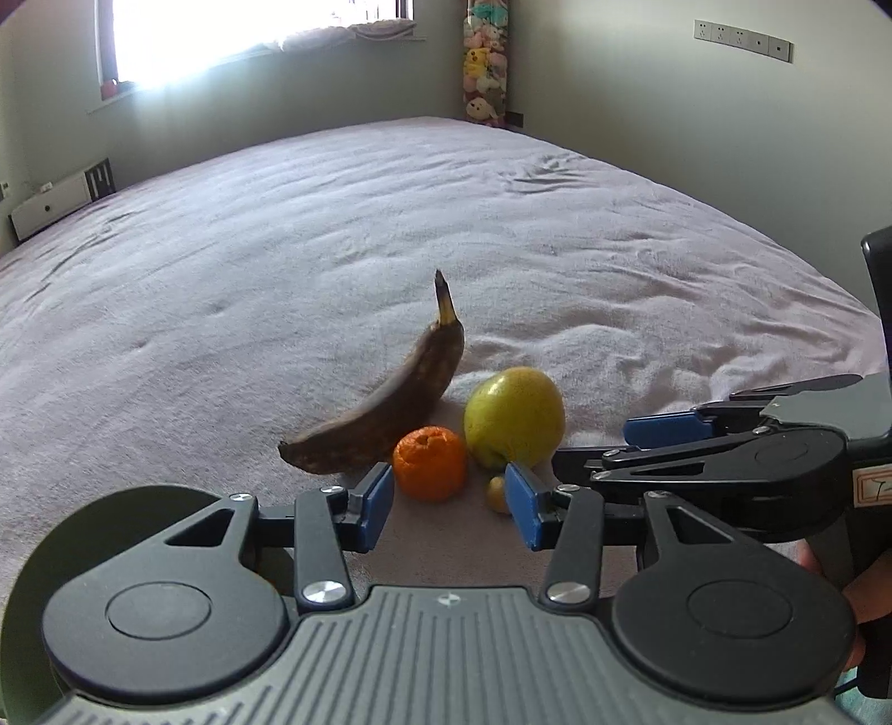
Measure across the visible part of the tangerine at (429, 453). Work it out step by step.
Real size: about 4.6 cm
Edges: (429, 426), (429, 502)
Size in the image = 502 - 426 = 76 px
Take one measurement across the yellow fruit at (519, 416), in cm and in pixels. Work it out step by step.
Real size: about 6.3 cm
Edges: (463, 423), (564, 412)
Size in the image = sqrt((564 - 463)^2 + (423 - 412)^2) = 102 px
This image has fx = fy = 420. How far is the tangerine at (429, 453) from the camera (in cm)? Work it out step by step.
Depth = focal length * real size / size in the image = 420 * 4.6 / 76 = 25.4 cm
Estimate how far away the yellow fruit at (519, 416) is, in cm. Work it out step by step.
Depth = focal length * real size / size in the image = 420 * 6.3 / 102 = 25.9 cm
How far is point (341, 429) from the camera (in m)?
0.245
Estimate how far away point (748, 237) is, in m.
0.601
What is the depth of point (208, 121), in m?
1.559
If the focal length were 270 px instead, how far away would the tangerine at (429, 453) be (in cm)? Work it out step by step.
Depth = focal length * real size / size in the image = 270 * 4.6 / 76 = 16.3 cm
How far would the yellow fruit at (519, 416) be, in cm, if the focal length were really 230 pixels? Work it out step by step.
Depth = focal length * real size / size in the image = 230 * 6.3 / 102 = 14.2 cm
